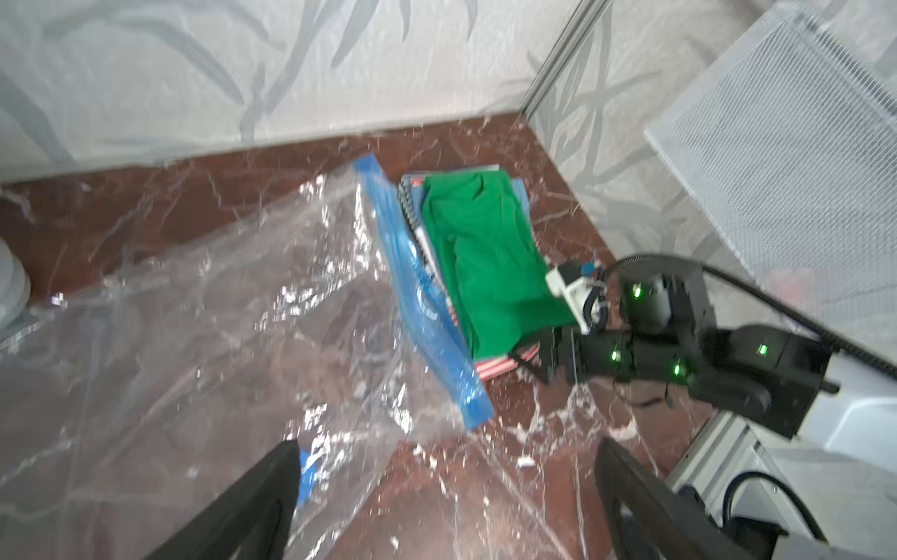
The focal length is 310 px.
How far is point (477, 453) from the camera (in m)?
0.41
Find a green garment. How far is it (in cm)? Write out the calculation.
Location: (493, 267)
Edges: (448, 173), (523, 336)
Size in pixels = sqrt((523 - 448)^2 + (336 - 173)^2) = 179 px
Actual size: about 25.9 cm
Distance from the camera = focal length * actual size / size in pixels = 310 * 25.9 / 179 = 44.9 cm
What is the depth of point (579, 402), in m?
0.50
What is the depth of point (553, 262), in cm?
59.5
